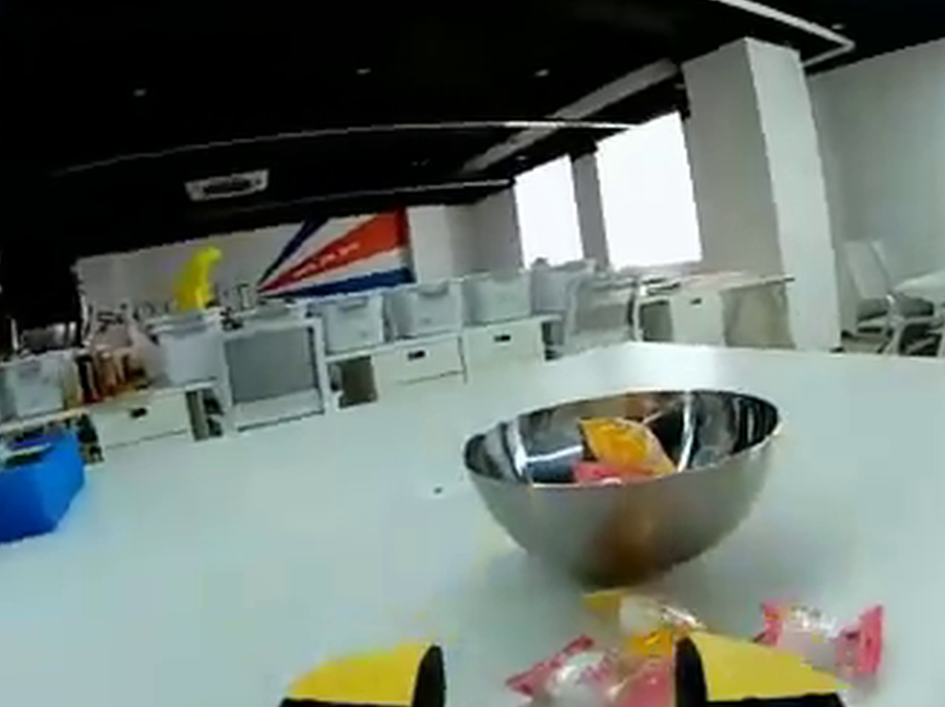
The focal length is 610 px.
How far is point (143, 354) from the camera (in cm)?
207.1
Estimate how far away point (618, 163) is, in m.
5.775
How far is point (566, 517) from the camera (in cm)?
30.0
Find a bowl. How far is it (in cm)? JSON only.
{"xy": [627, 531], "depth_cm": 29.7}
